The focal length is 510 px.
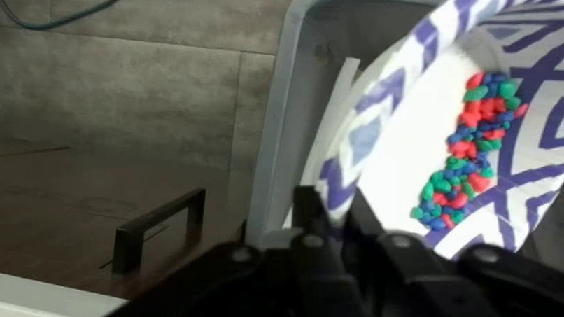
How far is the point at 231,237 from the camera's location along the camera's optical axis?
537mm

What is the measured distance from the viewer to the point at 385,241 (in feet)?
0.429

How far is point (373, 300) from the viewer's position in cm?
13.2

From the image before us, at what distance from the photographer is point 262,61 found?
109.0 cm

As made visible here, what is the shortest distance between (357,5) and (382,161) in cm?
38.1

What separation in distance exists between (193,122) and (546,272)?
3.388ft

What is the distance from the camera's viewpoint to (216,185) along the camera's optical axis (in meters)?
0.828

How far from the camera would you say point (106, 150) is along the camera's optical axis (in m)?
1.129

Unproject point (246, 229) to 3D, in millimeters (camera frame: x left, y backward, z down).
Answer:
(40, -574, 80)

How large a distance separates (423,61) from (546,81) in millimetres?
94

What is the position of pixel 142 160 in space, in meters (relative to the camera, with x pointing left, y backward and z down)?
(0.286, -1.026, 0.004)

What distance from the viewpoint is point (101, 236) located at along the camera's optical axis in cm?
44.8

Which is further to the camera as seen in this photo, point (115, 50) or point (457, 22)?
point (115, 50)

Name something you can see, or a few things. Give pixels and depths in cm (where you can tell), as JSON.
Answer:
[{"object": "cabinet handle", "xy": [161, 230]}, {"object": "plate", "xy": [410, 131], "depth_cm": 20.4}, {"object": "grey bin", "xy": [269, 124], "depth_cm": 55.8}]

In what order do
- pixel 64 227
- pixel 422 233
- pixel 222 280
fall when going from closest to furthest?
1. pixel 222 280
2. pixel 422 233
3. pixel 64 227

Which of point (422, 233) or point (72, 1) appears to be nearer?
point (422, 233)

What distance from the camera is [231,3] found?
3.603ft

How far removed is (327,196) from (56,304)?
21.0cm
